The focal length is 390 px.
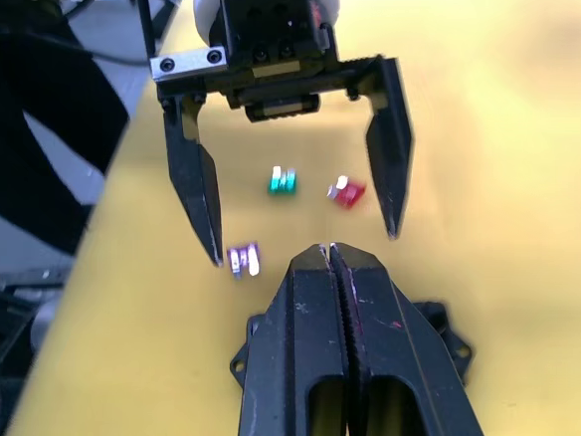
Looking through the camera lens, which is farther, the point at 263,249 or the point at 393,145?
the point at 263,249

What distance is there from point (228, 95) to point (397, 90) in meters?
0.074

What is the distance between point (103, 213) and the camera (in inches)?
10.47

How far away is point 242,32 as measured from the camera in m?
0.150

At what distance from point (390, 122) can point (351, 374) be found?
12.3cm

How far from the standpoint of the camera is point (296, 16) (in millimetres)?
148

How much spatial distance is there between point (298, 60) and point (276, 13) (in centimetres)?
1.9

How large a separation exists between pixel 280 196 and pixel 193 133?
3.77 inches

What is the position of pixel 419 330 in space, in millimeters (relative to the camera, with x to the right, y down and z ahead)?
(22, 19, 66)

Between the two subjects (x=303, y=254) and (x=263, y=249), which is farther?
(x=263, y=249)

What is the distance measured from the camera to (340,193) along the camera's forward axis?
0.245 meters

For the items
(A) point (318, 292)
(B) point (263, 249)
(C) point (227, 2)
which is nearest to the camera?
(A) point (318, 292)

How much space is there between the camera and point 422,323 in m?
0.067

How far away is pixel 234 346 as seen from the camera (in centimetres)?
19.9

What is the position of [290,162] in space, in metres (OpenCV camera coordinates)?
(0.000, -0.038, 0.270)

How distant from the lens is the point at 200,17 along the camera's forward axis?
0.548ft

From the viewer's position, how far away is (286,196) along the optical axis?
0.255 metres

